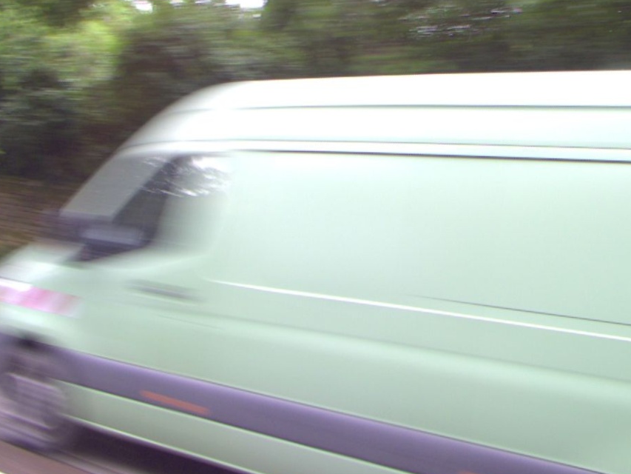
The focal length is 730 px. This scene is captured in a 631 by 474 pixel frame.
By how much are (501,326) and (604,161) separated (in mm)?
876

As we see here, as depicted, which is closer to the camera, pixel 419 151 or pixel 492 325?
pixel 492 325

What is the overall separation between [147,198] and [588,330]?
9.36ft

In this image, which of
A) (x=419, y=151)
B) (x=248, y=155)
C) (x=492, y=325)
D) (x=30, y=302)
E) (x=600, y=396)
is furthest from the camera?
(x=30, y=302)

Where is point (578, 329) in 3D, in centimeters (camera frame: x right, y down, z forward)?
(119, 40, 322)

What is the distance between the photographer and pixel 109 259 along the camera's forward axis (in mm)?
5007

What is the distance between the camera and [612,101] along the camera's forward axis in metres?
3.38

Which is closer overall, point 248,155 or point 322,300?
point 322,300

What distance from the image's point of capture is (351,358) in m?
3.75

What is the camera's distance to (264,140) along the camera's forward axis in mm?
4377

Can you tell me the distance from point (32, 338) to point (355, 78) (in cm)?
303

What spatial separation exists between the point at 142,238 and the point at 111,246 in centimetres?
22

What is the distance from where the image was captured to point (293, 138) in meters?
4.25

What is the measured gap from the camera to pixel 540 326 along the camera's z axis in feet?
10.9

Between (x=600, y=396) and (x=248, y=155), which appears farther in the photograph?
(x=248, y=155)

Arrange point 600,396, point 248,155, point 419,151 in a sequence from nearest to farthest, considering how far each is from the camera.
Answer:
point 600,396
point 419,151
point 248,155

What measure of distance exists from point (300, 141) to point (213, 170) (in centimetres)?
62

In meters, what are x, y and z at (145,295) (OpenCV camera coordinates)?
(-1.05, 0.36, 4.60)

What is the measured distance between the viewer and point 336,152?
4081mm

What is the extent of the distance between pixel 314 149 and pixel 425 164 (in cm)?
68

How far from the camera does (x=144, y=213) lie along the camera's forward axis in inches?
186

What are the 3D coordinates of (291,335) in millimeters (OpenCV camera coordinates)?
(-128, 521, 3985)

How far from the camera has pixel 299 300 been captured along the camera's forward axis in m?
3.99
